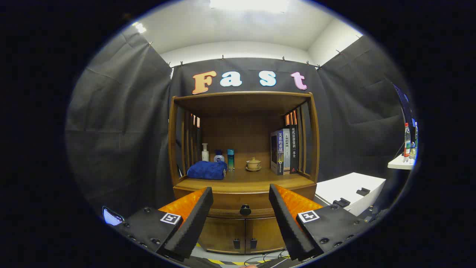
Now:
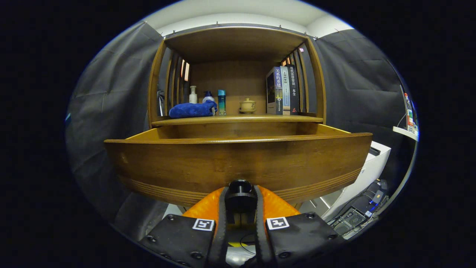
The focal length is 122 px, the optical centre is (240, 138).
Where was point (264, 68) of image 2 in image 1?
[269, 123]
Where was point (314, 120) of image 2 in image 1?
[306, 185]
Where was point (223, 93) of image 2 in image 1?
[232, 152]
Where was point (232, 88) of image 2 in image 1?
[240, 143]
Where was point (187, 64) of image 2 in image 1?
[198, 118]
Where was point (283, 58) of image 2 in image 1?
[287, 112]
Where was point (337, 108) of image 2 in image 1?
[338, 146]
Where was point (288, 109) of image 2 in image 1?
[288, 170]
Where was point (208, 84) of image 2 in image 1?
[217, 138]
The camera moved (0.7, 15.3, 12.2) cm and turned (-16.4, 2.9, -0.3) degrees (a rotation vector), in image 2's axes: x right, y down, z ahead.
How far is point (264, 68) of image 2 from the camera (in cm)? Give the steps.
In image 1: (269, 123)
Lens distortion: too large to triangulate
Depth by eye ≈ 61.5 cm
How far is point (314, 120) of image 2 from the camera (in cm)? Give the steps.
In image 1: (306, 185)
Lens distortion: too large to triangulate
Depth by eye ≈ 32.7 cm
